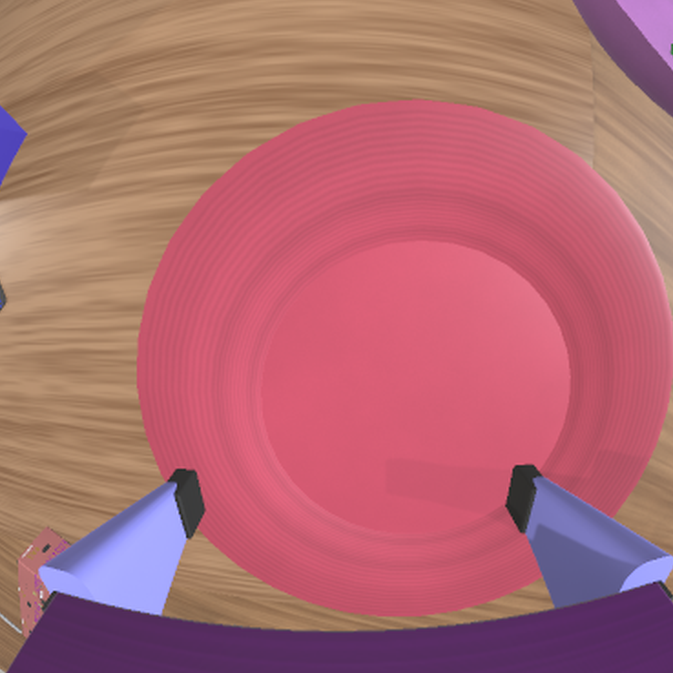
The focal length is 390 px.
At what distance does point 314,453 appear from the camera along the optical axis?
0.136 metres

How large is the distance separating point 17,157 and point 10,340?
0.083m

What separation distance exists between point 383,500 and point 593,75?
0.185 m

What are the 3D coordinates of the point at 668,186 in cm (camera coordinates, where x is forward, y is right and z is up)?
(10.7, 12.7, 6.7)

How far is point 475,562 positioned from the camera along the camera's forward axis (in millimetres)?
136

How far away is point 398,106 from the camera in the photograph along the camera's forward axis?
3.87 inches

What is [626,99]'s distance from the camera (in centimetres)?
10.2

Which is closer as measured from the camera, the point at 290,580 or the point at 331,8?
the point at 331,8

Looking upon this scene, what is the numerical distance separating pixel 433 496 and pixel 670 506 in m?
0.141

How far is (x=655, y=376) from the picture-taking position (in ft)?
0.358

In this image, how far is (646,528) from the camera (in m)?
0.140

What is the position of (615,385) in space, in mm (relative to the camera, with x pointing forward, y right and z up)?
(115, 101, -14)

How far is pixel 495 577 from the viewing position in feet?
0.439

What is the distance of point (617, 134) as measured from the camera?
0.348ft

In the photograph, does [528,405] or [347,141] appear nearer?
[347,141]

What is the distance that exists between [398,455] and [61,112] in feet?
0.645
